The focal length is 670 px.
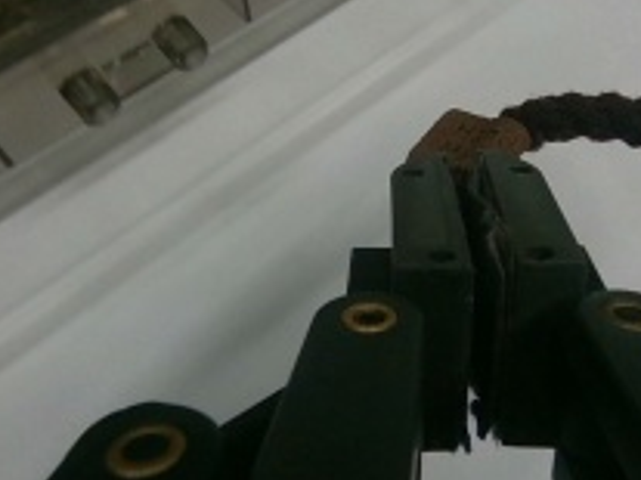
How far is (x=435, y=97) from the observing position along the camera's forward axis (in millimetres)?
217

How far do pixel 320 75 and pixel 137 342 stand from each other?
0.332ft

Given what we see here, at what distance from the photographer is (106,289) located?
0.197m

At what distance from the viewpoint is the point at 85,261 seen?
0.201 meters

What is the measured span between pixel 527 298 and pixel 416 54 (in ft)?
0.541

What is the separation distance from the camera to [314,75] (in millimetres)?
224

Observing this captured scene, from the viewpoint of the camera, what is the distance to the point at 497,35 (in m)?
0.226

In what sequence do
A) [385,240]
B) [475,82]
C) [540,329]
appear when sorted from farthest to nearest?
[475,82] > [385,240] > [540,329]

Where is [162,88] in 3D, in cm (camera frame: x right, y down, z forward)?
(-5.1, -5.0, 22.5)

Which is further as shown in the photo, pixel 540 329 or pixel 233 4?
pixel 233 4

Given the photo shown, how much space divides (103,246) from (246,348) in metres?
0.053

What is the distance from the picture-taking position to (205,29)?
17.7 centimetres

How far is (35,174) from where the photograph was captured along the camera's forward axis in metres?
0.214

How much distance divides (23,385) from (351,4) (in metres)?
0.157

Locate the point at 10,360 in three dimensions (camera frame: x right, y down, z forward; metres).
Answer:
(-0.081, 0.032, 0.191)

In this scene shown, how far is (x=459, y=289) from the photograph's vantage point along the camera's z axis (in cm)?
7.6

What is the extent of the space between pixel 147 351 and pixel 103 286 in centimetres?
2.4

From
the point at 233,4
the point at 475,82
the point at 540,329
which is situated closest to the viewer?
the point at 540,329

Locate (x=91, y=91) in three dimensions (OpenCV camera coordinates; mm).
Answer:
(-53, -35, 162)

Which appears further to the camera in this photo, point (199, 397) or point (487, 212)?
point (199, 397)

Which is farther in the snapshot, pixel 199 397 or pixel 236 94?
pixel 236 94

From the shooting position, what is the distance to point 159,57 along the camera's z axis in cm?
16.9
